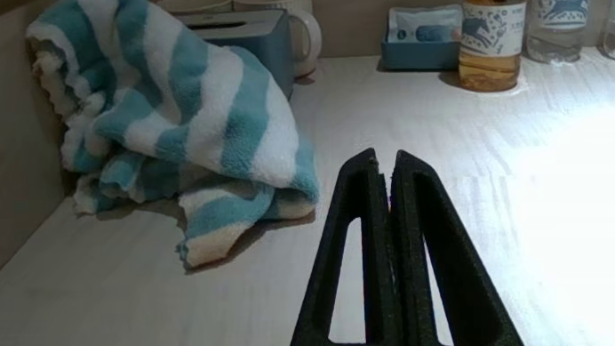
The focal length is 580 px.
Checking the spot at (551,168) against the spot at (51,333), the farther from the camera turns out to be the spot at (551,168).
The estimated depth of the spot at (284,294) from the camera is fourteen inches.
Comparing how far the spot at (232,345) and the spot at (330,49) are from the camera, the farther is the spot at (330,49).
